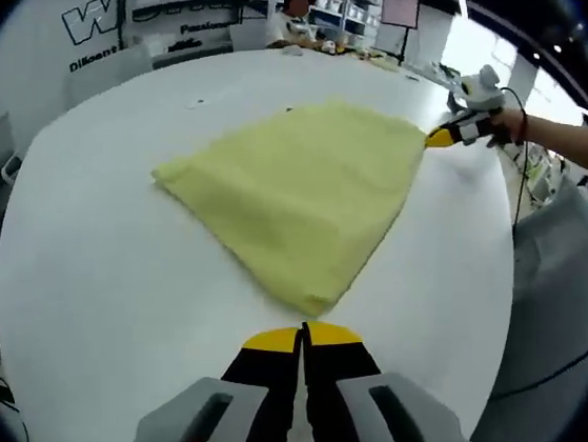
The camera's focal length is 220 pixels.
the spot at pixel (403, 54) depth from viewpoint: 150.4 centimeters
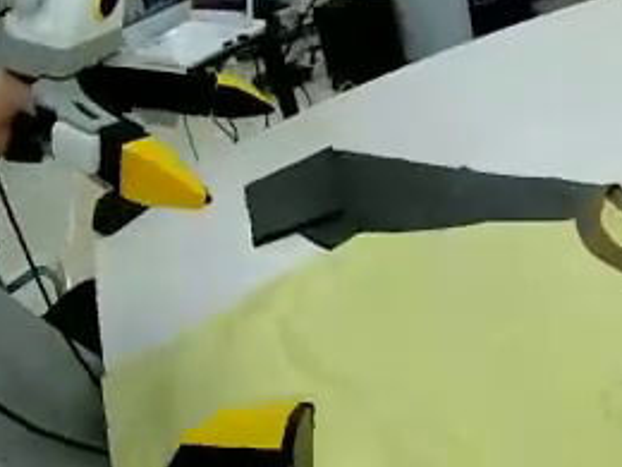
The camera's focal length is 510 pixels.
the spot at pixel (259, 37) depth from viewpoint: 70.1 centimeters
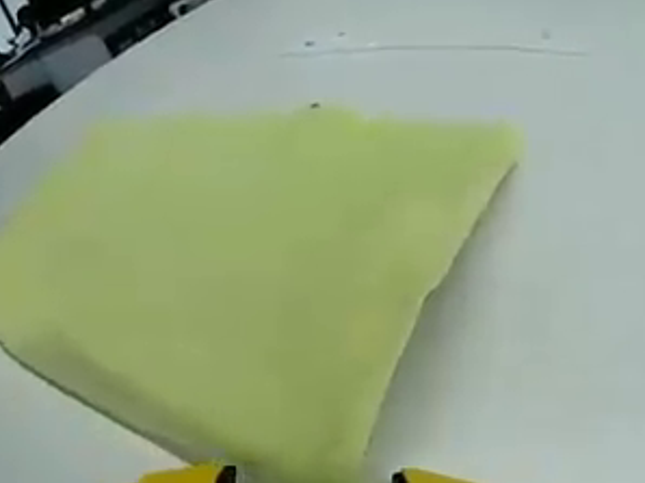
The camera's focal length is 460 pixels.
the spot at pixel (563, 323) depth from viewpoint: 14.3 centimeters
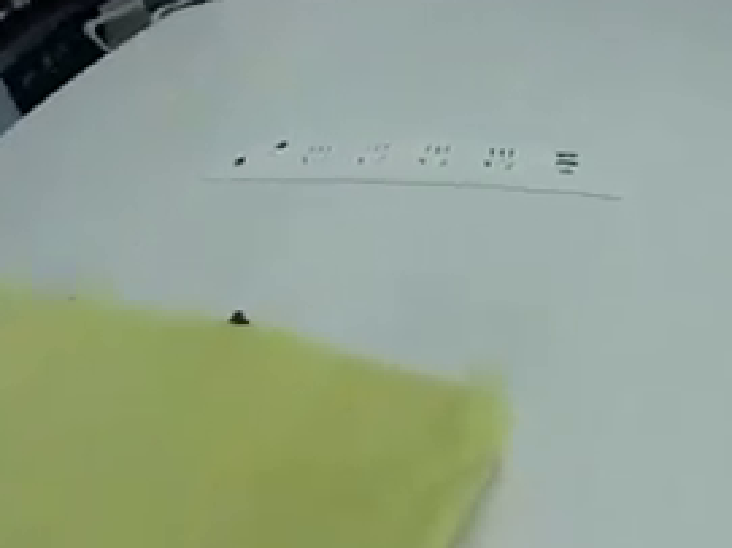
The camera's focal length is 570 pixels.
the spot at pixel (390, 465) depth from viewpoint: 19.4 centimeters
